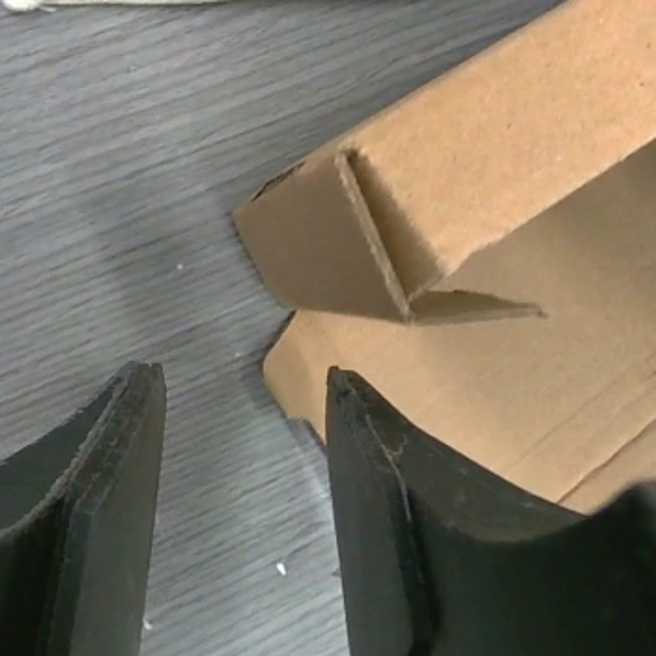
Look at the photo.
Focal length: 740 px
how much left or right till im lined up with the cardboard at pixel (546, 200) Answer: Maybe 4.6 cm right.
